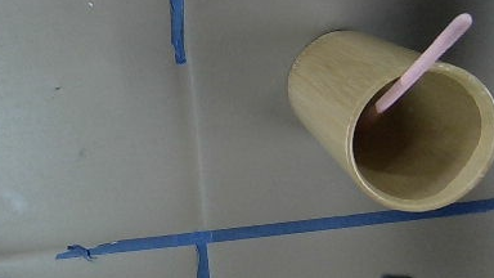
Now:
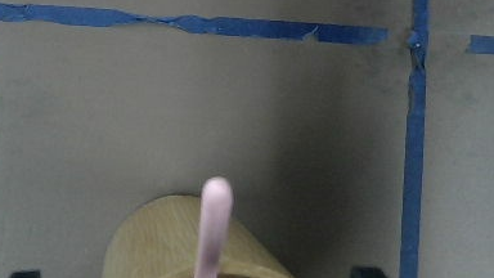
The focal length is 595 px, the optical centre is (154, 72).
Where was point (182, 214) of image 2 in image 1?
[357, 42]
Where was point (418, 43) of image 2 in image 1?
out of view
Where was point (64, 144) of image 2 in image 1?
[247, 9]
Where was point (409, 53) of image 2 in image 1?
out of view
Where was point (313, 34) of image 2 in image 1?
out of view
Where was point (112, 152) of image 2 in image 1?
[283, 8]
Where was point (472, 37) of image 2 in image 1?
out of view
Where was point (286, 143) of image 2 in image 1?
out of view
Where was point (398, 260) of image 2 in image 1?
out of view
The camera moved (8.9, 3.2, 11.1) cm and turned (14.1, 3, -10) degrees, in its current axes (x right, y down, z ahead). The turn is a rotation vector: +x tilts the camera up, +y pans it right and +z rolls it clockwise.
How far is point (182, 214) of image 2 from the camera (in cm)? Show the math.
Same point in image 1: (357, 42)
Lens distortion: small
Without the rotation = (357, 42) rotated by (-14.1, -3, 10) degrees = (317, 222)
Parallax in x = 317 − 182 = 135 px
Pixels from centre = 317 − 154 = 163 px
Depth = (focal length × move right − pixels from centre × move ahead) / parallax = (595 × 8.9 − 163 × 11.1) / 135 = (5295.5 − 1809.3) / 135 = 3486.2 / 135 = 25.8 cm
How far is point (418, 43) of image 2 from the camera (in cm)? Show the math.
Same point in image 1: out of view, so can't triangulate
Depth by eye ≈ 32.2 cm
